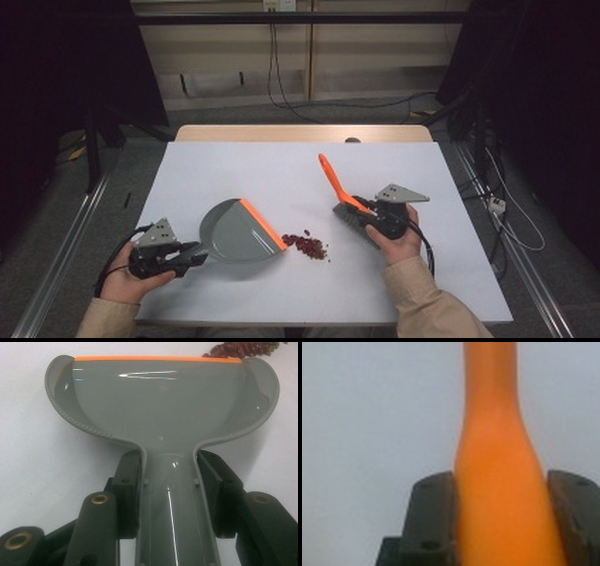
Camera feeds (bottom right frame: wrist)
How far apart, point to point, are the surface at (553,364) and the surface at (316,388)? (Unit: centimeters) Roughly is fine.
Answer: 15 cm.
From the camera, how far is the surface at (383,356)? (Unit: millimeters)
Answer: 340 mm.
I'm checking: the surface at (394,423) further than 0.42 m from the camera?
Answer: No.
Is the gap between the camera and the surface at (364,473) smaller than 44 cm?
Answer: Yes.
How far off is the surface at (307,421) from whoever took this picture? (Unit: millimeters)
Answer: 283 mm.
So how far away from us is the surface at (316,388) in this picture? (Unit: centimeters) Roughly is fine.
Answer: 31 cm.
